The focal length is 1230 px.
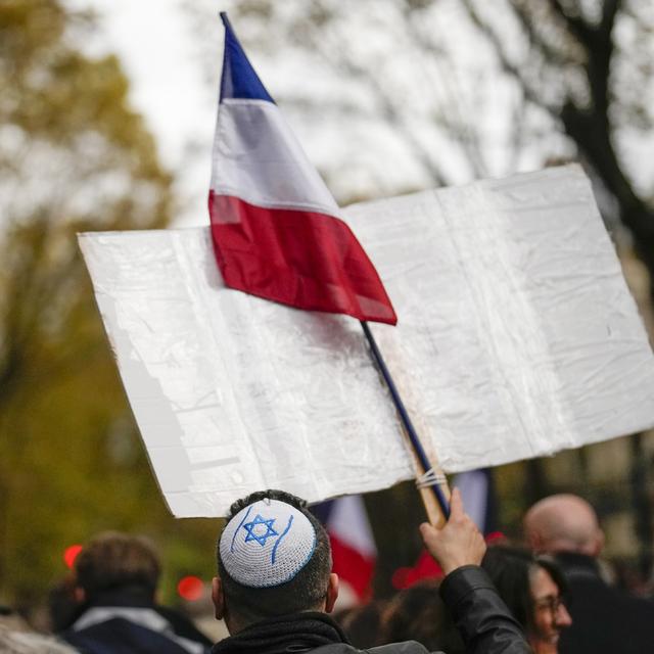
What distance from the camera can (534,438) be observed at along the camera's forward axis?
3.33m

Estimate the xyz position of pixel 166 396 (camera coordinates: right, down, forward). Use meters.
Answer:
(-0.40, 0.17, 3.06)

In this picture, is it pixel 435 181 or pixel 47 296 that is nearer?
pixel 435 181

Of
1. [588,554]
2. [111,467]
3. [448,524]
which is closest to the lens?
[448,524]

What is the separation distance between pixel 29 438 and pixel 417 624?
63.7ft

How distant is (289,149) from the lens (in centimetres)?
351

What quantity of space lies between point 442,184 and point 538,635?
1087 centimetres

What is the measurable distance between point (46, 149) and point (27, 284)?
81.5 inches

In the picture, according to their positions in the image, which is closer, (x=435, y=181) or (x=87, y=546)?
(x=87, y=546)

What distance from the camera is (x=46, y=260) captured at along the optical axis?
1706 cm

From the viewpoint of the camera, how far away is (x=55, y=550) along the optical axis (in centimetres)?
2562

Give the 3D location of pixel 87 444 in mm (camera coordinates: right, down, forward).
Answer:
(-4956, 2420, 25359)

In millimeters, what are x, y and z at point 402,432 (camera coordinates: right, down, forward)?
(198, 278, 3229)

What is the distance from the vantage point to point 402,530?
26234 millimetres

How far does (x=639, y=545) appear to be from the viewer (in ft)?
50.2

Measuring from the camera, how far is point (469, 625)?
2.60 metres

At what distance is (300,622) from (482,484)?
18.8ft

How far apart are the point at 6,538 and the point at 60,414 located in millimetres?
2689

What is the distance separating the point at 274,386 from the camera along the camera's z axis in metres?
3.24

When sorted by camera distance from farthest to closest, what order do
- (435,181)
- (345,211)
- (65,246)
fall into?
(65,246) → (435,181) → (345,211)

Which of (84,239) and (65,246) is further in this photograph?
(65,246)

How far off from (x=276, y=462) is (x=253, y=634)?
90 cm

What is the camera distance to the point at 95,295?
3.16 metres
